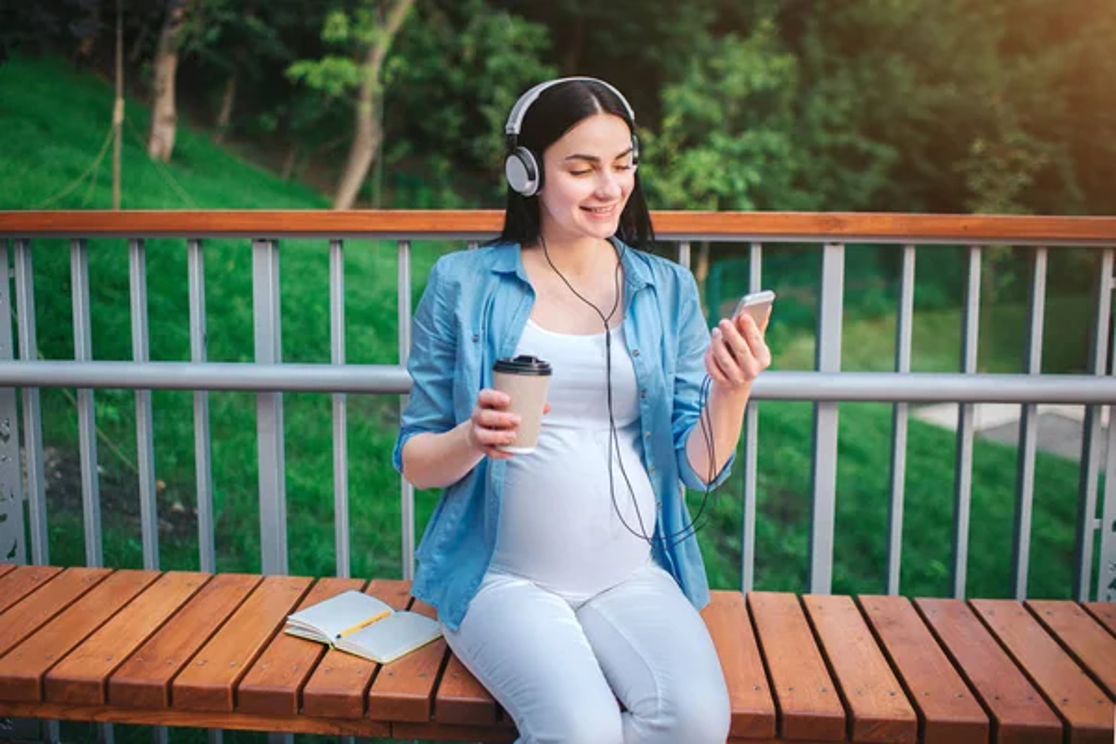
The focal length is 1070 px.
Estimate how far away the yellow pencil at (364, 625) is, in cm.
205.0
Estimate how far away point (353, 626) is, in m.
2.033
